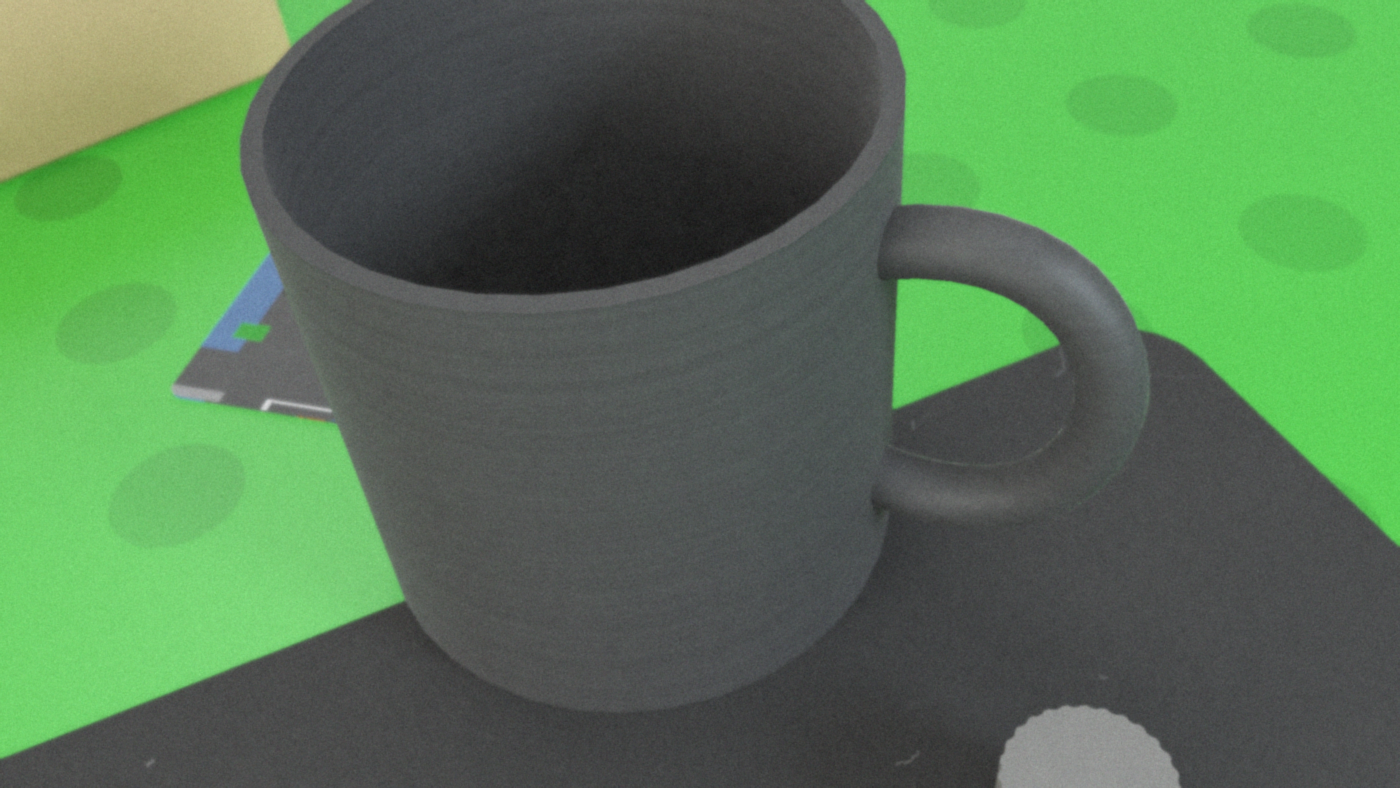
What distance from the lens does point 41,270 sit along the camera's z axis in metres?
0.304

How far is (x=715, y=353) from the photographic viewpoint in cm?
16.3

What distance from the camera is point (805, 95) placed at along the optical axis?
21.5 centimetres

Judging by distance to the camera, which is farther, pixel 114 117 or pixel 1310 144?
pixel 114 117

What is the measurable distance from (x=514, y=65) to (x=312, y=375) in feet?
0.273

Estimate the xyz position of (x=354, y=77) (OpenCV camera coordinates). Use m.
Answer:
(-0.052, -0.048, 0.207)

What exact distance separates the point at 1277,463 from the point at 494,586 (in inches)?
5.47

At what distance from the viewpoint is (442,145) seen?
0.747ft

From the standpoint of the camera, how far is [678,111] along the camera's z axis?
0.234 m

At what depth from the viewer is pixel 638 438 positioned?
169 millimetres

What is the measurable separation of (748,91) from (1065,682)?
4.23 inches

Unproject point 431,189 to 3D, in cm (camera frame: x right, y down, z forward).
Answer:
(-4.6, -3.5, 23.1)

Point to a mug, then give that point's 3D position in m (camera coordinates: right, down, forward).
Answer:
[656, 408], at (-0.005, 0.002, 0.166)

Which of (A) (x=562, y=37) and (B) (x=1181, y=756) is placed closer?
(B) (x=1181, y=756)

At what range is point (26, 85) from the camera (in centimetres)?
31.7

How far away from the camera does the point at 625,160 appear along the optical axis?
0.799 ft

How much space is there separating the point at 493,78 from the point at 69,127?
15.6 centimetres

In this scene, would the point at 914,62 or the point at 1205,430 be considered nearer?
the point at 1205,430
